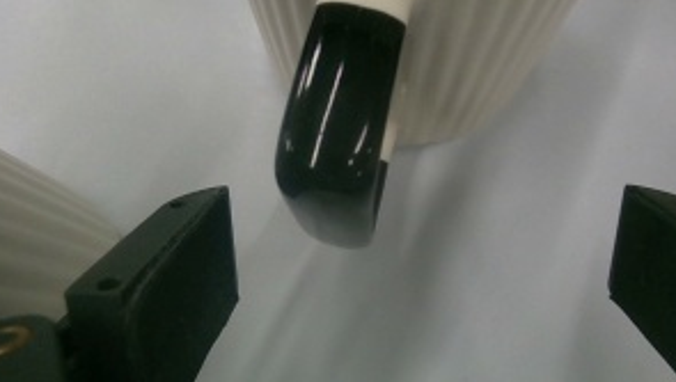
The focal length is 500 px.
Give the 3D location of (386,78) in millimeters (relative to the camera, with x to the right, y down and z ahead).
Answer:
(7, -17, 76)

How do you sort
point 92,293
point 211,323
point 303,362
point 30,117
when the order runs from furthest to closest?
point 30,117
point 303,362
point 211,323
point 92,293

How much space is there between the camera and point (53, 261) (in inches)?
4.10

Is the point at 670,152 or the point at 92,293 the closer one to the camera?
the point at 92,293

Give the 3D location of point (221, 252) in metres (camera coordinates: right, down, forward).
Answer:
(-0.021, 0.011, 0.093)

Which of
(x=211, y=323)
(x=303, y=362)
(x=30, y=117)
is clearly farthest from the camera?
(x=30, y=117)

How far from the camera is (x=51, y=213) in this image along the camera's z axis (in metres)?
0.112

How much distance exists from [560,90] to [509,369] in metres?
0.089

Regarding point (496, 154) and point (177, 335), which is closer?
point (177, 335)

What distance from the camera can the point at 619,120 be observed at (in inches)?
6.01

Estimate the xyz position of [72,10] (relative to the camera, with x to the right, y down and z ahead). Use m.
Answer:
(-0.089, -0.061, 0.172)

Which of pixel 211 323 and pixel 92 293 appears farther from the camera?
pixel 211 323

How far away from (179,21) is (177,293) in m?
0.121

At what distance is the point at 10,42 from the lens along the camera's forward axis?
16.9 cm

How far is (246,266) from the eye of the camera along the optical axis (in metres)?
0.144

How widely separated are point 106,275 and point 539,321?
0.372 ft

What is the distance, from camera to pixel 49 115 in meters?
0.161

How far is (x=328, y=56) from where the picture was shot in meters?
0.075

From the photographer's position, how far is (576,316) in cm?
13.6

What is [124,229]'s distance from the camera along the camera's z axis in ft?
0.489

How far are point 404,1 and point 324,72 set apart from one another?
1.9 cm

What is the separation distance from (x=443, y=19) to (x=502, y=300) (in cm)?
8.4

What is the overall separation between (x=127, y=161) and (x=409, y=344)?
0.099 m
